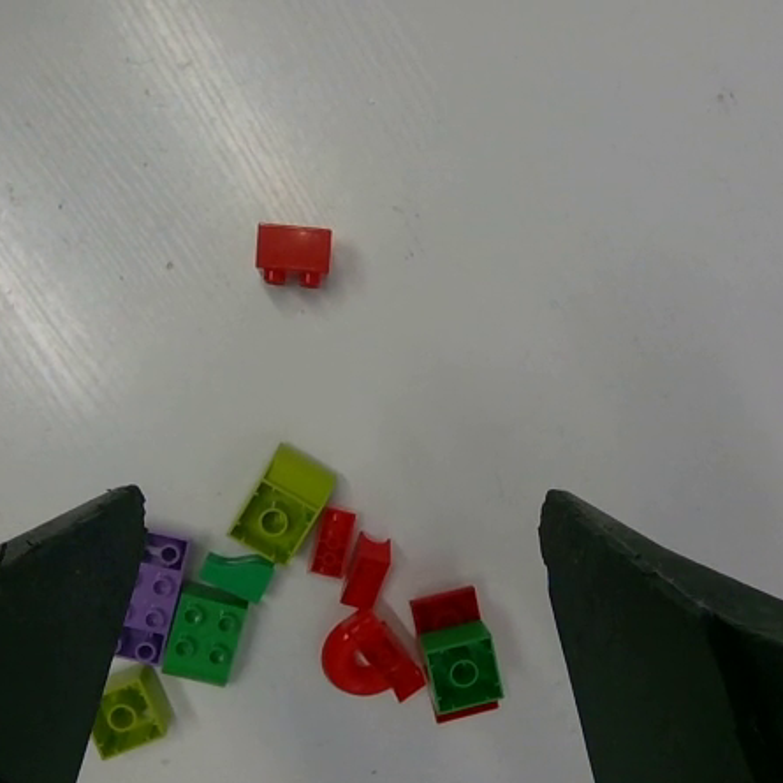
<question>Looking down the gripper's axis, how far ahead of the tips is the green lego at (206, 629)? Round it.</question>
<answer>Approximately 0.05 meters</answer>
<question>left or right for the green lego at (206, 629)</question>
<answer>Left</answer>
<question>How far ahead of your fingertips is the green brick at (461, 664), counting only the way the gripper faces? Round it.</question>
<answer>Approximately 0.04 meters</answer>
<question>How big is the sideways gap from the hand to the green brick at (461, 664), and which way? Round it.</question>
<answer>Right 0.05 meters</answer>
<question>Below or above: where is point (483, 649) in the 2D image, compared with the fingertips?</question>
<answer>Below</answer>
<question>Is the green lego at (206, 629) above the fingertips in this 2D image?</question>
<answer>No</answer>
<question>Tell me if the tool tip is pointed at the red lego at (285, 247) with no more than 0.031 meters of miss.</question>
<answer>No</answer>
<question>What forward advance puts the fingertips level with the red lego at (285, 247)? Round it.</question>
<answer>Approximately 0.16 meters</answer>
